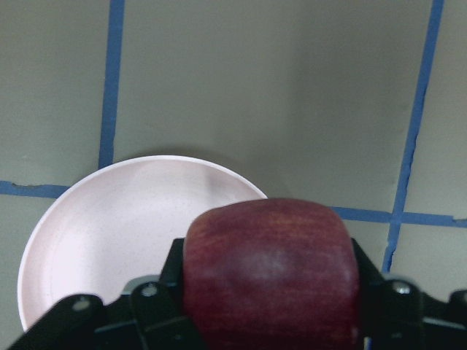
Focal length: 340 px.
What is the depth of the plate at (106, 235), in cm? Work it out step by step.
True size: about 15.8 cm
Edges: (17, 288), (220, 165)
Apparent size = sqrt((220 - 17)^2 + (288 - 165)^2) = 237 px
Distance = focal length * true size / apparent size = 340 * 15.8 / 237 = 22.7 cm
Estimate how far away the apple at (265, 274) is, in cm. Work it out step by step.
True size: about 6.1 cm
Edges: (183, 274), (357, 274)
Apparent size = 357 - 183 = 174 px
Distance = focal length * true size / apparent size = 340 * 6.1 / 174 = 11.9 cm
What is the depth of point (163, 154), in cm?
25.5
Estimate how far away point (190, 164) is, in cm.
23.5
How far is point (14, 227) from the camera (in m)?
0.249
